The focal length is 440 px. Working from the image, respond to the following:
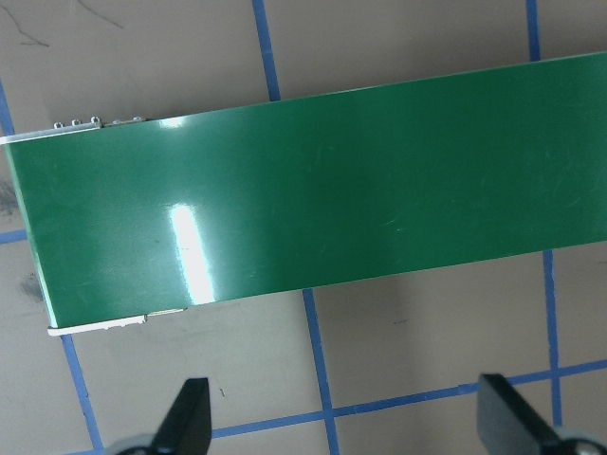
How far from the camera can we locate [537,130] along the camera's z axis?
34.7 cm

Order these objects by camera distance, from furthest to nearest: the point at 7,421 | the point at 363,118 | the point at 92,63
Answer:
the point at 7,421, the point at 92,63, the point at 363,118

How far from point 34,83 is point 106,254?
0.177 m

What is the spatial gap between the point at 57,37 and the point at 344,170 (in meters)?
0.280

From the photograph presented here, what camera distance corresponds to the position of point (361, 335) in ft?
1.445

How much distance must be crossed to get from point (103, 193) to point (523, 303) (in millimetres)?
402

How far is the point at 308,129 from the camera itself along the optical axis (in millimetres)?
339

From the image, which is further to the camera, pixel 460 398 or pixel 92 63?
pixel 460 398

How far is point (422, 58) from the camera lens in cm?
39.8

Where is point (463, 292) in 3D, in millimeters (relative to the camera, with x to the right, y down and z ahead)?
(154, 67, 437)

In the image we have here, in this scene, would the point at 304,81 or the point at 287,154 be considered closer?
the point at 287,154

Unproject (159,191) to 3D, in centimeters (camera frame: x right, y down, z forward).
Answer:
(-11.6, -2.6, 34.2)

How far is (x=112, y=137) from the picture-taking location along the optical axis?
333mm

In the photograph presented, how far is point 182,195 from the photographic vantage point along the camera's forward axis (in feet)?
1.126

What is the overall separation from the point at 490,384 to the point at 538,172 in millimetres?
268

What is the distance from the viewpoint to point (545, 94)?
34.3 centimetres

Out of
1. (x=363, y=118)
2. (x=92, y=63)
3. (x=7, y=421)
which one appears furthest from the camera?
(x=7, y=421)

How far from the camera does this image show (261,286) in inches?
14.02

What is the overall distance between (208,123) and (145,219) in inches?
3.54

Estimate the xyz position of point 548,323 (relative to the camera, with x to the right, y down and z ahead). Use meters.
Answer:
(0.244, 0.101, 0.446)

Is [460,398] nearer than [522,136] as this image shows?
No

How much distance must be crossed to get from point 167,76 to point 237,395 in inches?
12.46

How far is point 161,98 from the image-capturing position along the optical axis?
396mm
